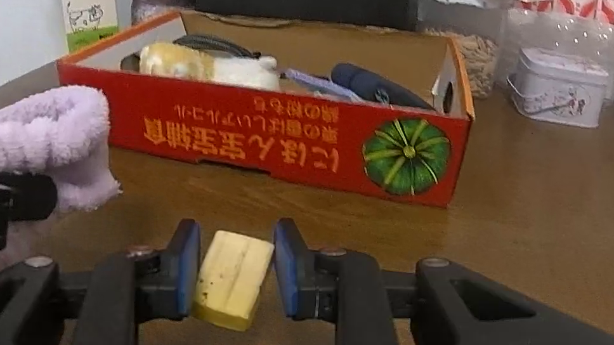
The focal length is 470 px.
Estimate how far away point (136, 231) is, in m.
0.287
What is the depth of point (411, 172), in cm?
29.7
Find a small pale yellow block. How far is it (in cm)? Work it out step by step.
Location: (233, 271)
Opposite edges: (199, 271), (261, 289)
Size in pixels = √((261 − 199)² + (289 − 271)²) = 65 px
Real size ≈ 1.6 cm
Depth = focal length × real size / size in pixels = 470 × 1.6 / 65 = 11.6 cm
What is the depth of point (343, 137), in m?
0.305
